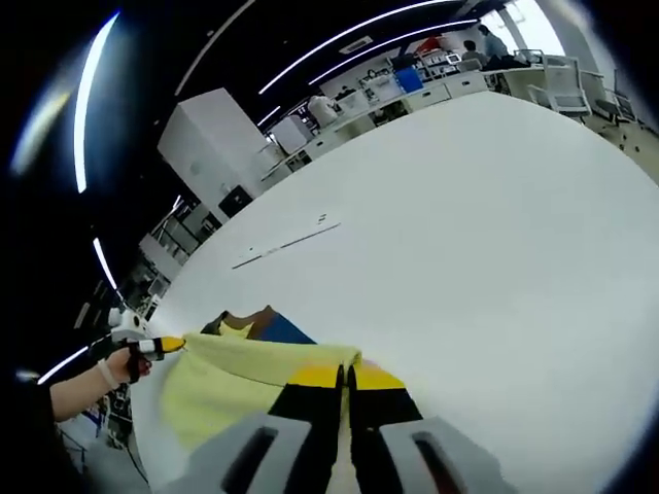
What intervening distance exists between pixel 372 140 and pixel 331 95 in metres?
6.08

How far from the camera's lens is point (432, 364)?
106 millimetres

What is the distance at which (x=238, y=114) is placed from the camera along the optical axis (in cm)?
241.7

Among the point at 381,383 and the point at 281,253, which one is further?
the point at 281,253

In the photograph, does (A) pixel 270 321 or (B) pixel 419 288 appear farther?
(A) pixel 270 321

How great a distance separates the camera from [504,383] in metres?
0.07

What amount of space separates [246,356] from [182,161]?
340.5cm

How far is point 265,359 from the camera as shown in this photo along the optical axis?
6.29 inches

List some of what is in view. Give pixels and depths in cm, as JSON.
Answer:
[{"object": "yellow garment", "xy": [221, 386], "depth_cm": 17.6}]

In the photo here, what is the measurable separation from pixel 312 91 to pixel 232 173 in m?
4.17

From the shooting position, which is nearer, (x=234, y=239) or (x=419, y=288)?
(x=419, y=288)

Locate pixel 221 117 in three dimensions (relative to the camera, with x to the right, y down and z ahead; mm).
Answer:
(-1678, -2012, 2182)

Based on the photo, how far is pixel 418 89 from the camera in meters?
1.42

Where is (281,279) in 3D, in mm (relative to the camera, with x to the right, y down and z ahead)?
(-79, 23, 276)

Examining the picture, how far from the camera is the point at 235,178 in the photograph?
236.3 cm

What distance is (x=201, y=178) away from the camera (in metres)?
2.43

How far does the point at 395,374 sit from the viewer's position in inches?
4.50

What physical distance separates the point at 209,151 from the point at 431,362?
3.05m
